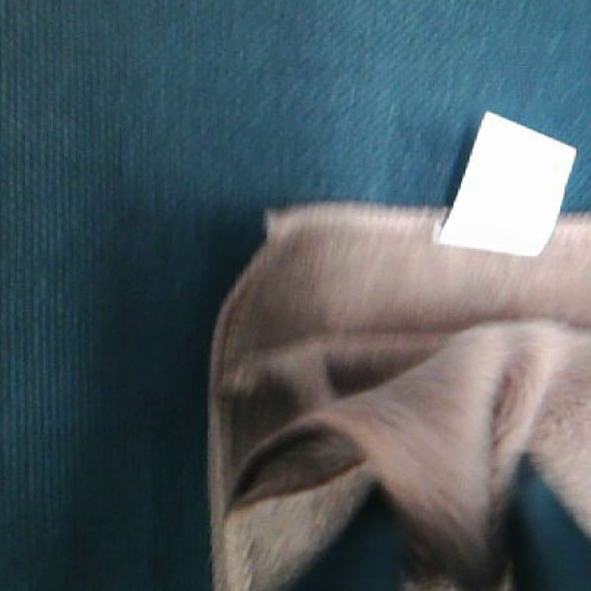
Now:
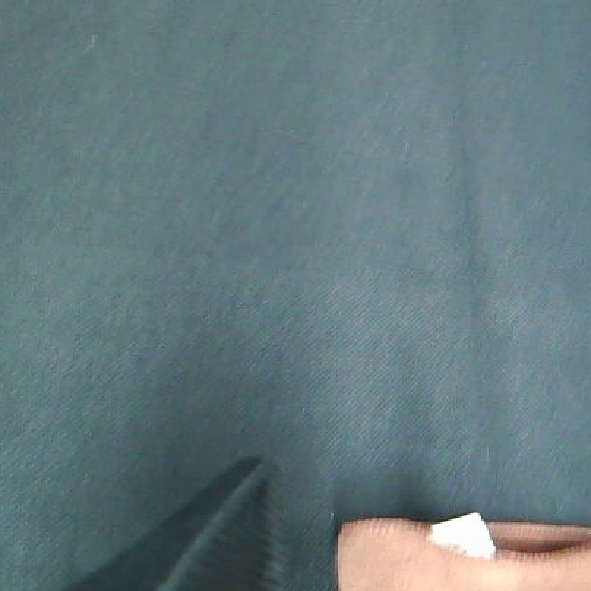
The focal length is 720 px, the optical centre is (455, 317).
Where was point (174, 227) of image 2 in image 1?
out of view
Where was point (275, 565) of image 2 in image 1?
on the gripper
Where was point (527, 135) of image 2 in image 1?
out of view
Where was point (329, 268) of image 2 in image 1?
out of view
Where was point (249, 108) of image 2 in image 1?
out of view
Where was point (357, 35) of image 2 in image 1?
out of view
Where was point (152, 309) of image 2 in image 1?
out of view
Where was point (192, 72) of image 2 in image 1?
out of view
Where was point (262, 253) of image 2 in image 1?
out of view
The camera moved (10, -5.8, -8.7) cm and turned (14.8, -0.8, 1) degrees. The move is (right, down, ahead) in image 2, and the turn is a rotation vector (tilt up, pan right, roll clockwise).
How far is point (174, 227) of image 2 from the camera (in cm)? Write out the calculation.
In image 1: out of view, so can't triangulate
Depth ≈ 31.2 cm
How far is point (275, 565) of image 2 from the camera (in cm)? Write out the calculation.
In image 1: it moves with the camera, so can't triangulate
Depth ≈ 11.6 cm
